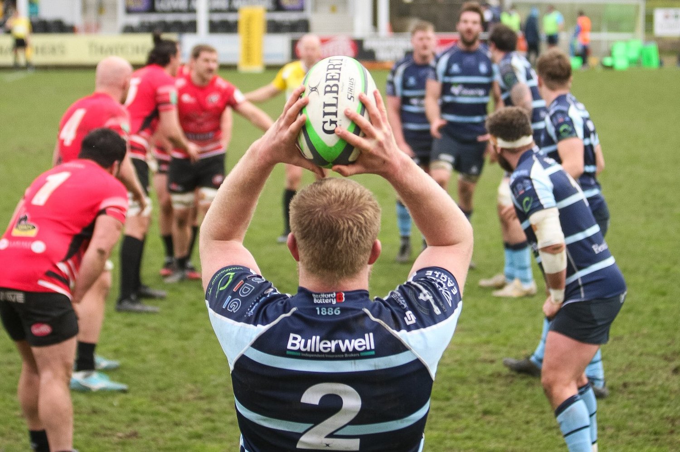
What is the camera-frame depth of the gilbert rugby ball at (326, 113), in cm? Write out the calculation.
Opposite edges: (340, 55), (330, 168)
Real span parallel to the image plane ≈ 36.3 cm
Apparent span = √((340 − 330)² + (168 − 55)²) = 113 px
Focal length ≈ 1570 px
Depth = focal length × real span ÷ apparent span = 1570 × 36.3 ÷ 113 = 504.3 cm
